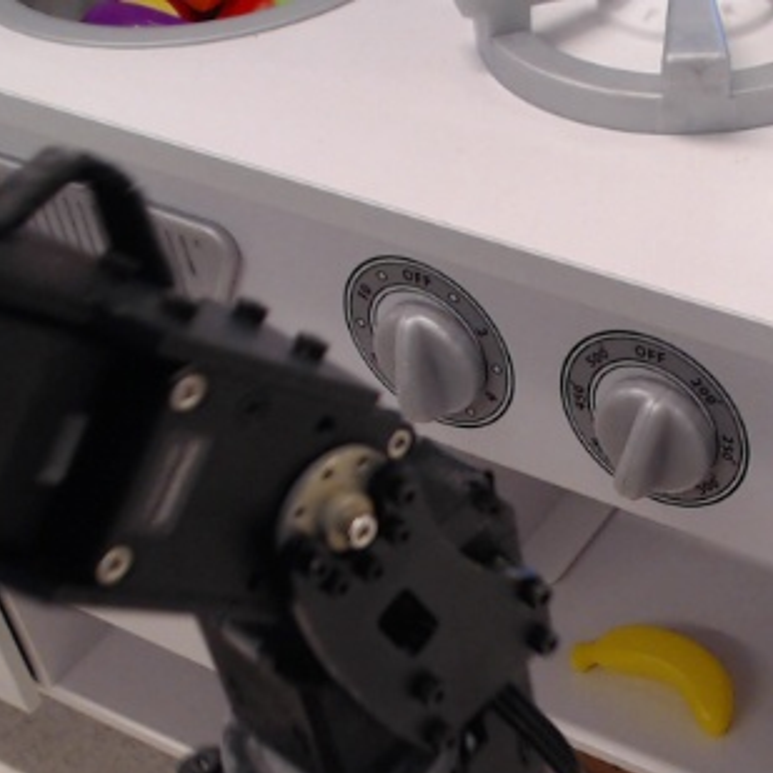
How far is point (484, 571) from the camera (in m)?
0.23
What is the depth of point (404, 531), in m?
0.21
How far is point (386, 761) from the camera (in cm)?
24.5
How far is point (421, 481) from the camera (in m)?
0.20
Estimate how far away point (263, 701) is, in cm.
23.7
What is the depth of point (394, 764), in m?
0.25
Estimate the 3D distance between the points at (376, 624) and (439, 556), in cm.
1.3
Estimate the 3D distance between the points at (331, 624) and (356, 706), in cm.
3.0
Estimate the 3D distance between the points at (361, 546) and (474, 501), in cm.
4.1
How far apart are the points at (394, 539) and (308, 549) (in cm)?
1.5
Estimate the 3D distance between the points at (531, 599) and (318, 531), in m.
0.05
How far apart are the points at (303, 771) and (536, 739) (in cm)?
5.7
